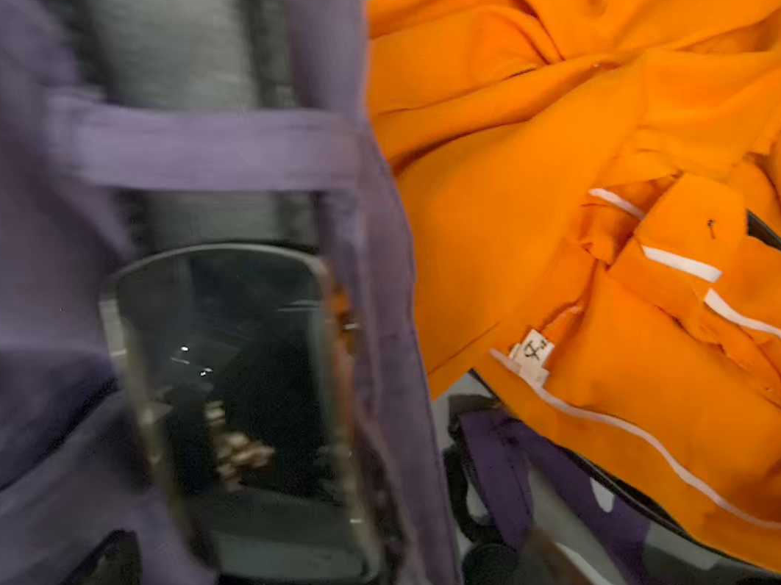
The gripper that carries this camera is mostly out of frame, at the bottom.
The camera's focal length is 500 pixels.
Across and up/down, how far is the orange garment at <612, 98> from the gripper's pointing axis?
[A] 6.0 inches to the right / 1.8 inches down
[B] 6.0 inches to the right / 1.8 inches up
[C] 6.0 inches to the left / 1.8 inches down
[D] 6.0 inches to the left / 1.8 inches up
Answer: [B]
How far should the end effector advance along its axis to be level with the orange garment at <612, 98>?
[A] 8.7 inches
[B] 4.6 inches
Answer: [A]
